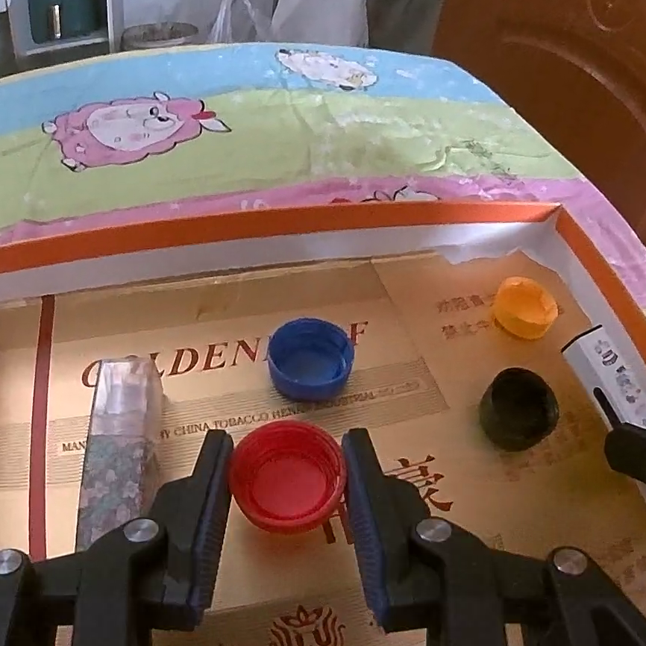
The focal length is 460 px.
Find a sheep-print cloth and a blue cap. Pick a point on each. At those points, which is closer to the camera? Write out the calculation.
Sheep-print cloth: at (130, 138), depth ≈ 27.2 cm
Blue cap: at (312, 353), depth ≈ 16.7 cm
Depths: 16.7 < 27.2
Answer: blue cap
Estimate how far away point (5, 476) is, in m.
0.131
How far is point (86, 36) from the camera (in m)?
1.173
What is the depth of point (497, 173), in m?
0.294
